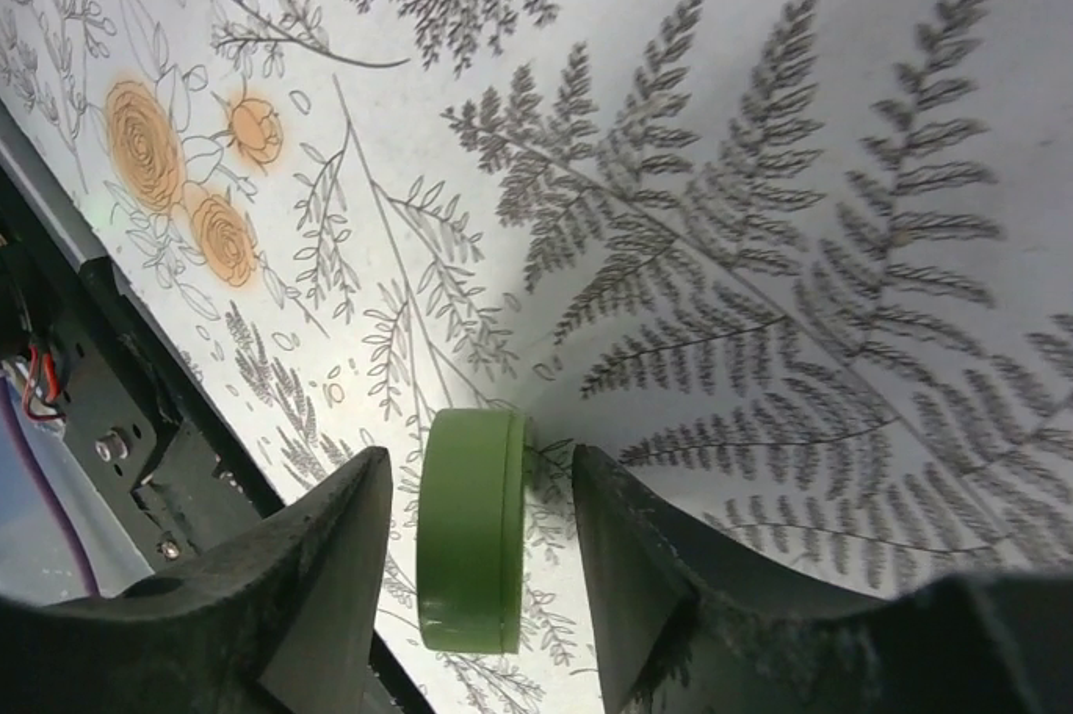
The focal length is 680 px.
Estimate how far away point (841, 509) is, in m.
0.122
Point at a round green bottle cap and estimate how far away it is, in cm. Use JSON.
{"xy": [476, 453], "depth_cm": 13.5}
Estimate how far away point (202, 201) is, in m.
0.199
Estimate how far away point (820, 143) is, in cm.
10.2
